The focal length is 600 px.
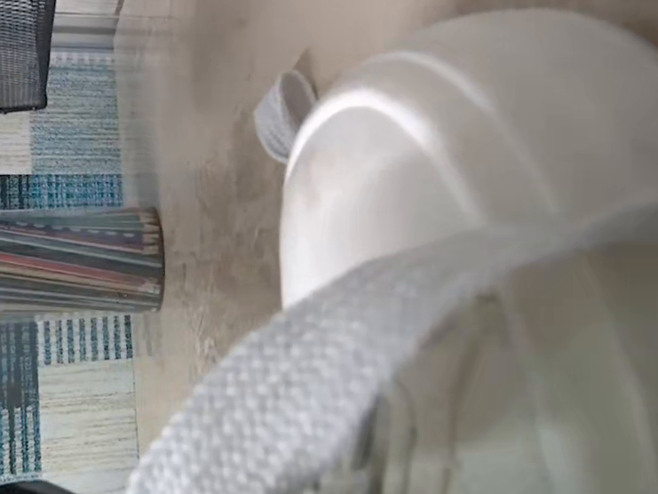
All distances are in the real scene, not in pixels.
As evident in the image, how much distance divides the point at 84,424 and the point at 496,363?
25.49 inches

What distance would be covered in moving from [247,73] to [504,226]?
21.7cm

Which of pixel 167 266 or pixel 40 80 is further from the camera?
pixel 40 80

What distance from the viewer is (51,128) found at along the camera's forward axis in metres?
0.663

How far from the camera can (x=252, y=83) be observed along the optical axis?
28.1cm

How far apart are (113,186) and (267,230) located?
483 mm

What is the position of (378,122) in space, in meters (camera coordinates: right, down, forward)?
(0.007, -0.019, 0.105)

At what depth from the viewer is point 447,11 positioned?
0.540 ft

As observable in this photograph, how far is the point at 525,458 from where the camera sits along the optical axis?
0.286ft

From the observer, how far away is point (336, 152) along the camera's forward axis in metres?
0.112

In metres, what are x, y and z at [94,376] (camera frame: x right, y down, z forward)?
(-0.270, 0.140, 0.648)

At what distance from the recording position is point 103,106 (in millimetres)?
696

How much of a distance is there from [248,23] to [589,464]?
24.1cm

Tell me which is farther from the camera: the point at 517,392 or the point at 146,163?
the point at 146,163

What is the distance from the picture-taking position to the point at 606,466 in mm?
84

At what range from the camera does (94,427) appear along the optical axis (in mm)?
642

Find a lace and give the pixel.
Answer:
(291, 394)
